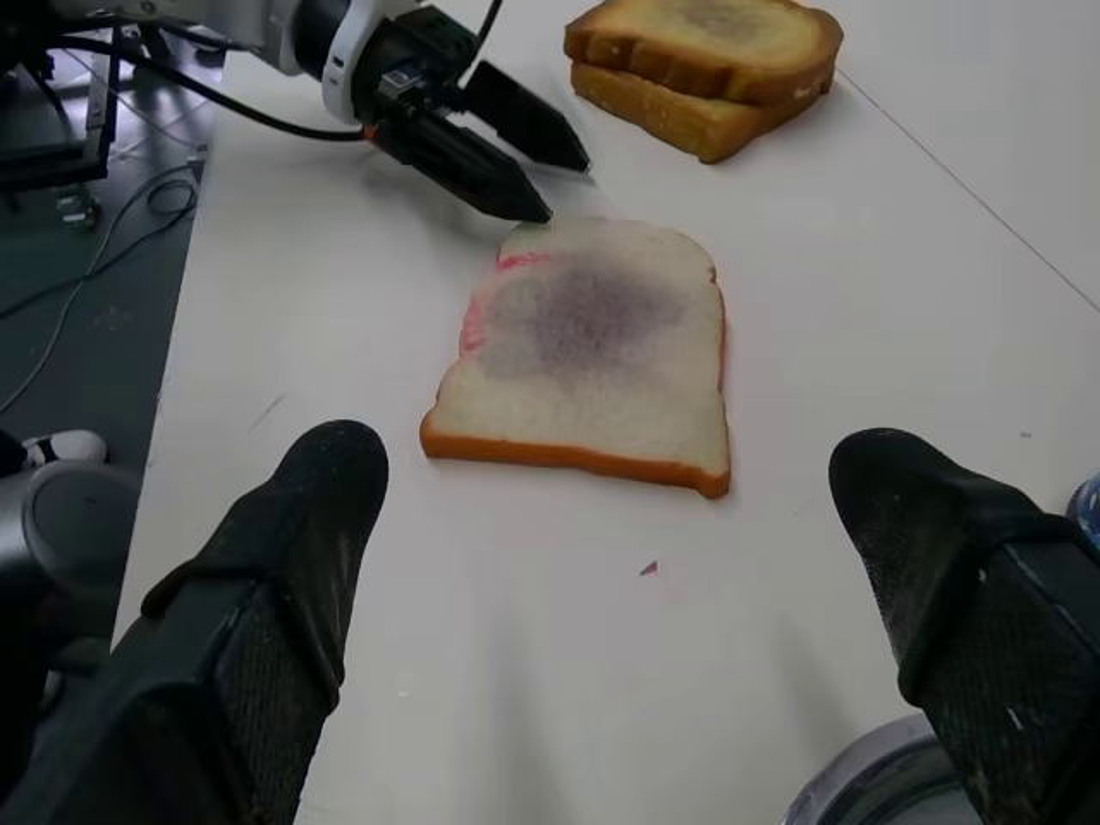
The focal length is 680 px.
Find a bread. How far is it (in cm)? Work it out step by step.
Position in the image: (585, 344)
Opposite edges: (460, 328), (726, 367)
Size in pixels = sqrt((726 - 460)**2 + (367 - 328)**2) = 269 px
True size ~ 10.5 cm
Distance = focal length * true size / size in pixels = 680 * 10.5 / 269 = 26.5 cm
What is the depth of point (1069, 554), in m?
0.066
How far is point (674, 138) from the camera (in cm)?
36.4
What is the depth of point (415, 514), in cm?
23.1
